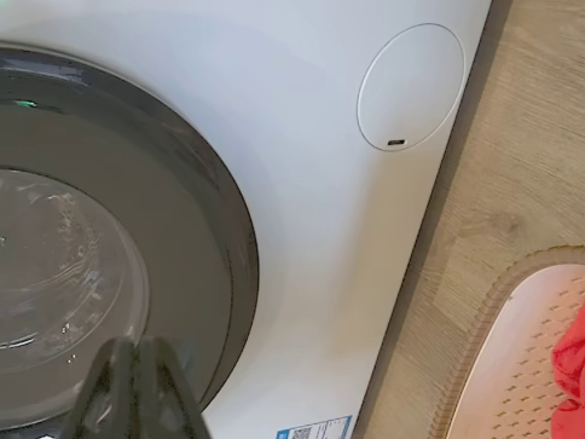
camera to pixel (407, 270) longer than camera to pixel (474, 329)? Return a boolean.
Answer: true
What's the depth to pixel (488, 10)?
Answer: 600 mm
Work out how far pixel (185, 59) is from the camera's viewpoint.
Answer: 481 mm
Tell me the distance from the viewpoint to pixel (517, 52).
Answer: 615 mm
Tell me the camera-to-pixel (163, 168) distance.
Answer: 475 mm
